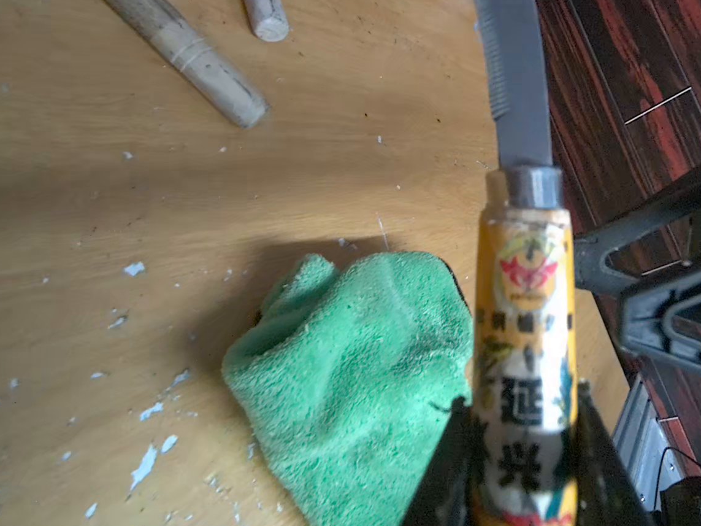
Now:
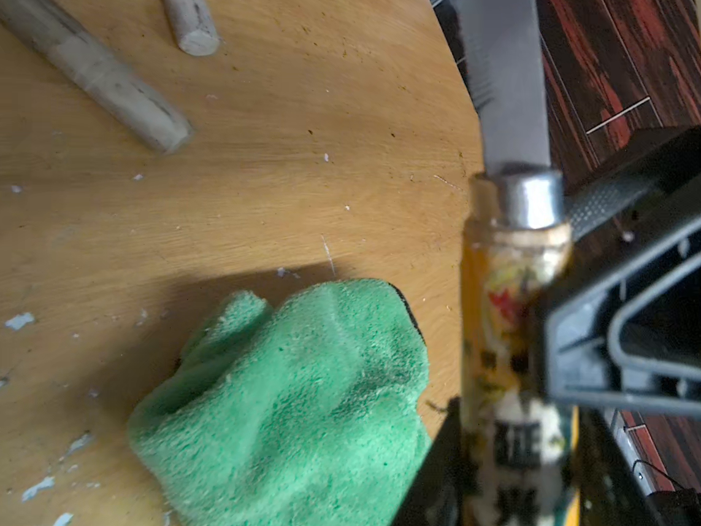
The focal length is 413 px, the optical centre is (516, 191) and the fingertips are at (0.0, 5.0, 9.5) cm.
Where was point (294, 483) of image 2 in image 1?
[360, 428]
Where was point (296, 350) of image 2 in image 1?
[361, 309]
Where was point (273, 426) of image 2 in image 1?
[342, 375]
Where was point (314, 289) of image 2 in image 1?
[374, 257]
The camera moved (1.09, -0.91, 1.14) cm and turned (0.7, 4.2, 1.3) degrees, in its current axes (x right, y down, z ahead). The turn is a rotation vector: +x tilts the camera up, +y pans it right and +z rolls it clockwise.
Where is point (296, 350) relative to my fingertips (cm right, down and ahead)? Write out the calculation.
Same point in image 1: (361, 309)
Lens distortion: small
Corrected for the turn = (361, 309) rotated by (-0.7, -4.2, -1.3) degrees = (328, 322)
Shift in x = 328 − 296 = 32 px
Pixels from centre = 328 − 516 = -188 px
Depth = (focal length × move right − pixels from centre × move ahead) ÷ shift = (413 × 1.09 − (-188) × 1.14) ÷ 32 = (450.17 − (-214.32)) ÷ 32 = 664.49 ÷ 32 = 20.8 cm
Right of the camera ≈ -11.1 cm
Down from the camera ≈ 7.5 cm
Offset = (right, down, depth) − fingertips = (-11.1, 7.5, 20.8) − (0.0, 5.0, 9.5) = (-11.1, 2.5, 11.3) cm
Between the fingers? no
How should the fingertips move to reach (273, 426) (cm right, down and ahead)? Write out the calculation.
Same point in image 1: (342, 375)
Lens distortion: small
Corrected for the turn = (342, 375) rotated by (-0.7, -4.2, -1.3) degrees = (309, 392)
Shift in x = 309 − 273 = 36 px
Pixels from centre = 309 − 516 = -207 px
Depth = (focal length × move right − pixels from centre × move ahead) ÷ shift = (413 × 1.09 − (-207) × 1.14) ÷ 36 = (450.17 − (-235.98)) ÷ 36 = 686.15 ÷ 36 = 19.1 cm
Right of the camera ≈ -11.3 cm
Down from the camera ≈ 10.2 cm
Offset = (right, down, depth) − fingertips = (-11.3, 10.2, 19.1) − (0.0, 5.0, 9.5) = (-11.3, 5.2, 9.6) cm
Between the fingers? no
